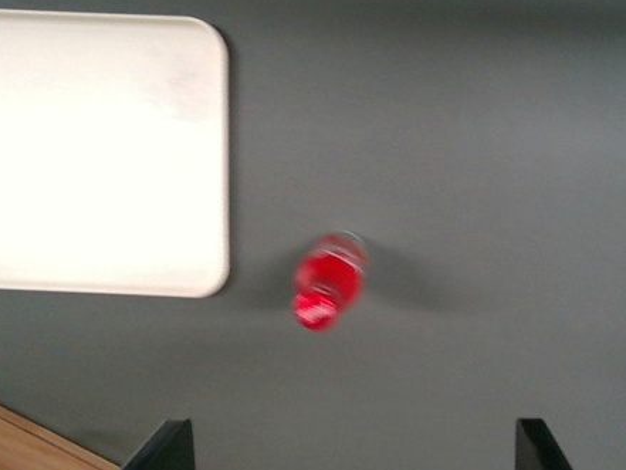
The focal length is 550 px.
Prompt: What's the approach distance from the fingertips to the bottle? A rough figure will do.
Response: Approx. 268mm.

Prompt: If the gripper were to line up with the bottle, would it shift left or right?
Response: The bottle? left.

